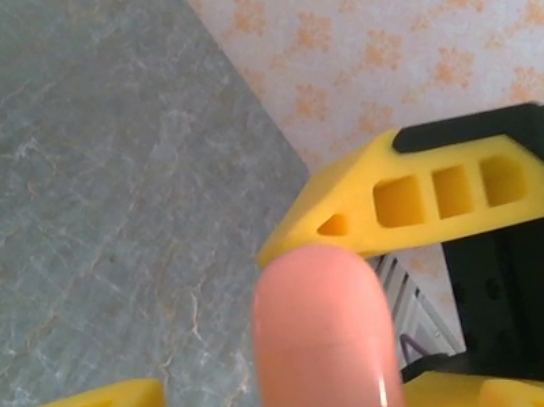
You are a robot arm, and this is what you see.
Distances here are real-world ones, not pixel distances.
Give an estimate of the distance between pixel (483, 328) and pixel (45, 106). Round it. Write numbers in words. thirty-nine centimetres
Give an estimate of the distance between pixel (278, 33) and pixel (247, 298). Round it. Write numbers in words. thirty-eight centimetres
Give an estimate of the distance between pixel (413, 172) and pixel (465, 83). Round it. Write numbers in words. sixty centimetres
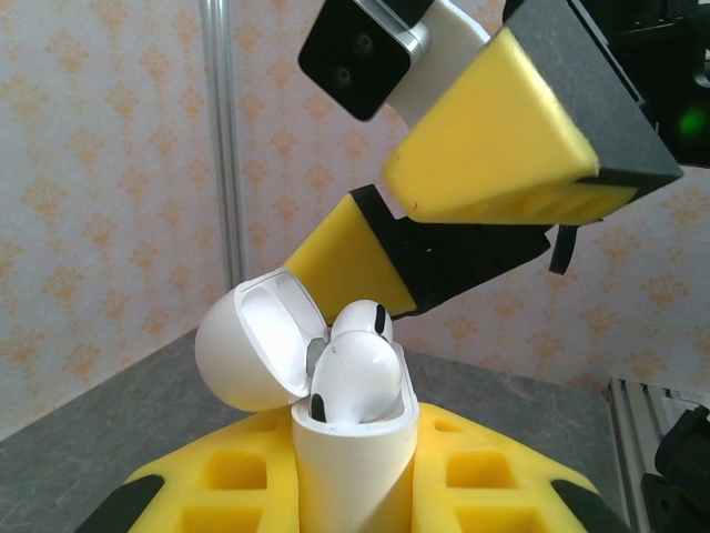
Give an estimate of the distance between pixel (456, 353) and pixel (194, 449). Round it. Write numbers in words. seventy-seven centimetres
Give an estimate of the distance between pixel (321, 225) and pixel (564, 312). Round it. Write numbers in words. sixty-three centimetres
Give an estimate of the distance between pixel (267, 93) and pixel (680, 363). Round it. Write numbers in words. eighty-one centimetres
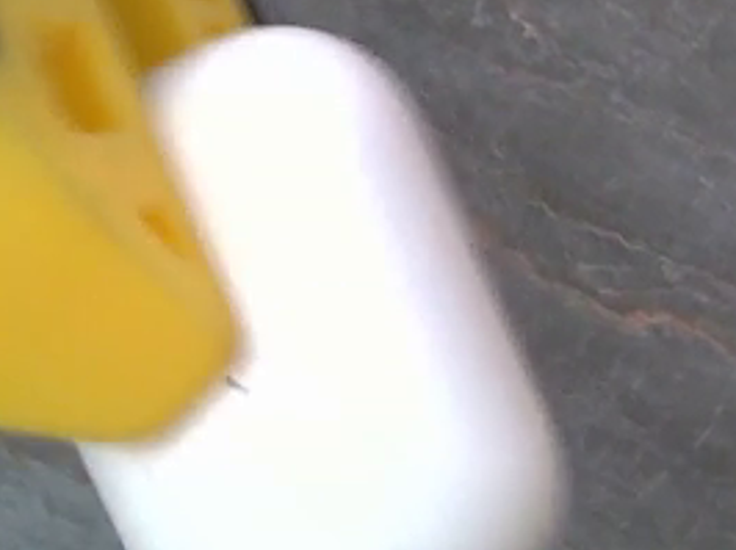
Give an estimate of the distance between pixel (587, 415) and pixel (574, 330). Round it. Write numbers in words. four centimetres
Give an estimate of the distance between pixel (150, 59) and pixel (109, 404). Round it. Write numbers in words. four centimetres
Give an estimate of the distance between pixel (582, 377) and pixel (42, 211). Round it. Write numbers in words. thirty-five centimetres
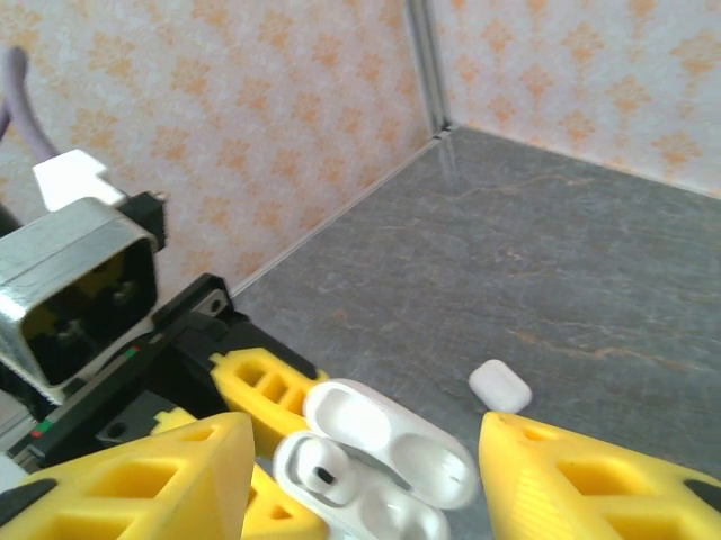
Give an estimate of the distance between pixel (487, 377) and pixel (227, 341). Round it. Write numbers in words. thirty-five centimetres
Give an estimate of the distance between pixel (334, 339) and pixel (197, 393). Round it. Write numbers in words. thirty-nine centimetres
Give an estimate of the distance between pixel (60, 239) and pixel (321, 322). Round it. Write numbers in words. forty-nine centimetres
